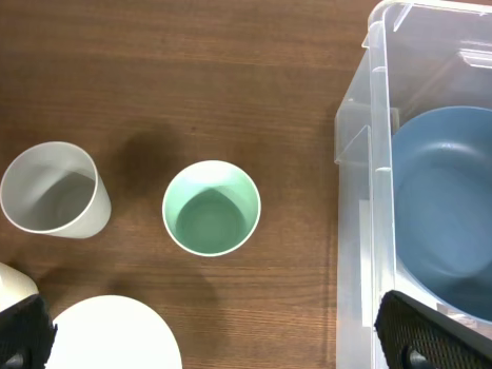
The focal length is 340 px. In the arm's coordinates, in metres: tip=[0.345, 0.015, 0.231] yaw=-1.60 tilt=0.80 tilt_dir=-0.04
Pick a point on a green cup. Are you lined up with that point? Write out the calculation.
Green cup: at (210, 207)
Where the gripper would land, going straight down: (213, 313)
Gap right in the picture ≈ -0.005 m
Gap up in the picture ≈ 0.102 m
Picture right, in the arm's axes = (cos(yaw), sin(yaw)) = (cos(-1.60), sin(-1.60)) = (-0.029, -1.000)
Picture up, in the arm's axes = (-sin(yaw), cos(yaw)) = (1.000, -0.029)
Move = gap right * picture right + gap up * picture up = -0.005 * (-0.029, -1.000) + 0.102 * (1.000, -0.029) = (0.102, 0.002) m
Target = tip + move = (0.345, 0.015) + (0.102, 0.002) = (0.447, 0.017) m
Length of the move = sqrt(0.102^2 + 0.002^2) = 0.102 m
Lined up (within 0.02 m)? 0.102 >= 0.02, so no
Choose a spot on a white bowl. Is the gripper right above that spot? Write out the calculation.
White bowl: at (107, 340)
Where the gripper would land, going straight down: (213, 313)
Gap right in the picture ≈ -0.094 m
Gap up in the picture ≈ -0.024 m
Picture right, in the arm's axes = (cos(yaw), sin(yaw)) = (cos(-1.60), sin(-1.60)) = (-0.029, -1.000)
Picture up, in the arm's axes = (-sin(yaw), cos(yaw)) = (1.000, -0.029)
Move = gap right * picture right + gap up * picture up = -0.094 * (-0.029, -1.000) + (-0.024) * (1.000, -0.029) = (-0.021, 0.095) m
Target = tip + move = (0.345, 0.015) + (-0.021, 0.095) = (0.324, 0.110) m
Length of the move = sqrt((-0.021)^2 + 0.095^2) = 0.097 m
Lined up (within 0.02 m)? 0.097 >= 0.02, so no
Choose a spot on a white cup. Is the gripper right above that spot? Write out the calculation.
White cup: at (52, 190)
Where the gripper would land, going straight down: (213, 313)
Gap right in the picture ≈ -0.158 m
Gap up in the picture ≈ 0.110 m
Picture right, in the arm's axes = (cos(yaw), sin(yaw)) = (cos(-1.60), sin(-1.60)) = (-0.029, -1.000)
Picture up, in the arm's axes = (-sin(yaw), cos(yaw)) = (1.000, -0.029)
Move = gap right * picture right + gap up * picture up = -0.158 * (-0.029, -1.000) + 0.110 * (1.000, -0.029) = (0.115, 0.155) m
Target = tip + move = (0.345, 0.015) + (0.115, 0.155) = (0.460, 0.170) m
Length of the move = sqrt(0.115^2 + 0.155^2) = 0.193 m
Lined up (within 0.02 m)? 0.193 >= 0.02, so no
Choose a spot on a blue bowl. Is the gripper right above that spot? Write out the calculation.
Blue bowl: at (471, 212)
Where the gripper would land, going straight down: (213, 313)
Gap right in the picture ≈ 0.271 m
Gap up in the picture ≈ 0.101 m
Picture right, in the arm's axes = (cos(yaw), sin(yaw)) = (cos(-1.60), sin(-1.60)) = (-0.029, -1.000)
Picture up, in the arm's axes = (-sin(yaw), cos(yaw)) = (1.000, -0.029)
Move = gap right * picture right + gap up * picture up = 0.271 * (-0.029, -1.000) + 0.101 * (1.000, -0.029) = (0.093, -0.274) m
Target = tip + move = (0.345, 0.015) + (0.093, -0.274) = (0.438, -0.259) m
Length of the move = sqrt(0.093^2 + (-0.274)^2) = 0.289 m
Lined up (within 0.02 m)? 0.289 >= 0.02, so no
